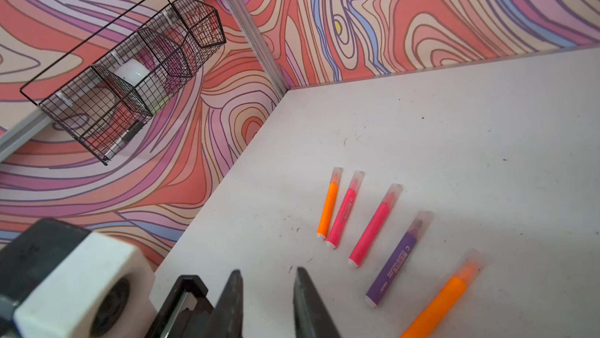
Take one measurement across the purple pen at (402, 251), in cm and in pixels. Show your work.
Real span ≈ 14.2 cm
Opposite edges: (368, 304), (428, 211)
Span in the image = √((428 - 368)² + (304 - 211)²) = 111 px
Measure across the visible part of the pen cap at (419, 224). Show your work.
Real span ≈ 3.9 cm
Opposite edges: (413, 236), (428, 211)
Span in the image = √((428 - 413)² + (236 - 211)²) = 29 px
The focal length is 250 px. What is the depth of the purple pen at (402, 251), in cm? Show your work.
Depth = focal length · real span / span in the image = 250 · 14.2 / 111 = 32.0 cm
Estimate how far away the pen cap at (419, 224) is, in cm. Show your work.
Depth = focal length · real span / span in the image = 250 · 3.9 / 29 = 33.6 cm
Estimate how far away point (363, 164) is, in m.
0.460
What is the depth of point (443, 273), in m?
0.290
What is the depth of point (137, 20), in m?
0.581
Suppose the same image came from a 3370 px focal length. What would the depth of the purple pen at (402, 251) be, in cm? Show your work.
Depth = focal length · real span / span in the image = 3370 · 14.2 / 111 = 431.1 cm
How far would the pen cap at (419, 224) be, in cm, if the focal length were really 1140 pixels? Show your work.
Depth = focal length · real span / span in the image = 1140 · 3.9 / 29 = 153.3 cm
